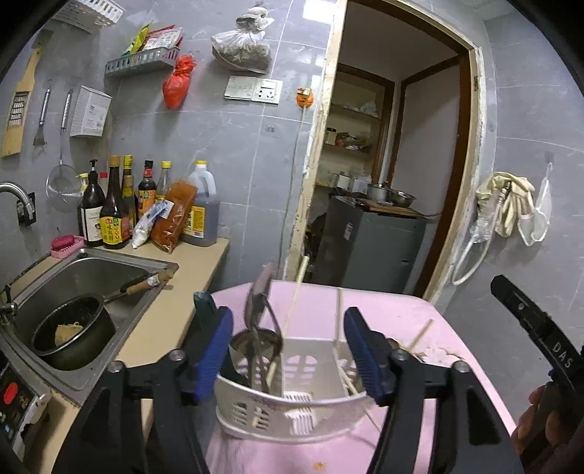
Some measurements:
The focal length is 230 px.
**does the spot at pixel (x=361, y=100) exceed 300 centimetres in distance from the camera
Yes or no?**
No.

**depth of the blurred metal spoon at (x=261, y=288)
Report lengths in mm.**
152 millimetres.

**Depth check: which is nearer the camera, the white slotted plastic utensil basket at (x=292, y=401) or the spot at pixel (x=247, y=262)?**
The white slotted plastic utensil basket at (x=292, y=401).

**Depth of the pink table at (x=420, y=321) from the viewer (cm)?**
47.2 centimetres.

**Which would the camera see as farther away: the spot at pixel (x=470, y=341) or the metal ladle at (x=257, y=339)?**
The spot at pixel (x=470, y=341).

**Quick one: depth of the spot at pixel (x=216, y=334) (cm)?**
9.3 centimetres.

